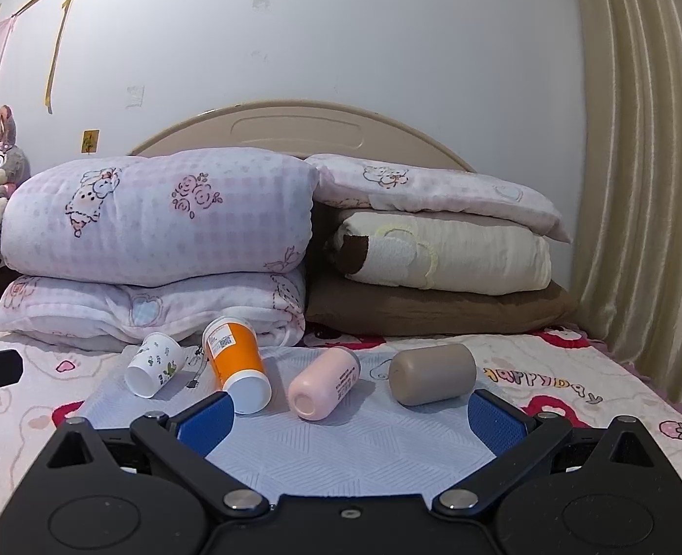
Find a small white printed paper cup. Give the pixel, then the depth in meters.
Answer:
(153, 363), 0.435 meters

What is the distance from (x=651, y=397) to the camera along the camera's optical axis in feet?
1.599

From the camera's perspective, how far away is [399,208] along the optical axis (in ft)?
2.368

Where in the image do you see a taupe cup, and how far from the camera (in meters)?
(432,373), 0.441 meters

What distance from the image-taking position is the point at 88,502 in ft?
0.145

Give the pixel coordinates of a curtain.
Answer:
(659, 216)

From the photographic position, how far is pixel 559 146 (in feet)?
3.829

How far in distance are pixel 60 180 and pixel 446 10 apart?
1294 millimetres

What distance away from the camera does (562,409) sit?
1.611 ft

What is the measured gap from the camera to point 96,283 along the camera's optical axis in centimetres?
56.0

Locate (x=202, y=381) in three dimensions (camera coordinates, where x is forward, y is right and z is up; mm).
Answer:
(490, -203, -148)

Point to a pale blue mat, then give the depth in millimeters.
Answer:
(361, 441), 386 millimeters

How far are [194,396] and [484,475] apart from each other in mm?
468

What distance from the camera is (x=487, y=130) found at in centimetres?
114.3

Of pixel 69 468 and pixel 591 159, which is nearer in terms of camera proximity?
pixel 69 468

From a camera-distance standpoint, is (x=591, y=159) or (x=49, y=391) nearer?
(x=49, y=391)

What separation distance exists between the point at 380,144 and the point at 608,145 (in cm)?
83.0

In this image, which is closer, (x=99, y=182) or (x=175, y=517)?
(x=175, y=517)

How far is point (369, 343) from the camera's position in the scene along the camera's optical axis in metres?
0.709

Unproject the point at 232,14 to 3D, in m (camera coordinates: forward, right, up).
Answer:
(0.991, -0.376, 0.926)

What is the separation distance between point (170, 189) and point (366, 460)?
0.485 metres

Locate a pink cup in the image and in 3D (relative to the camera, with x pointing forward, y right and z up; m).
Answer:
[324,383], at (0.419, -0.020, -0.124)
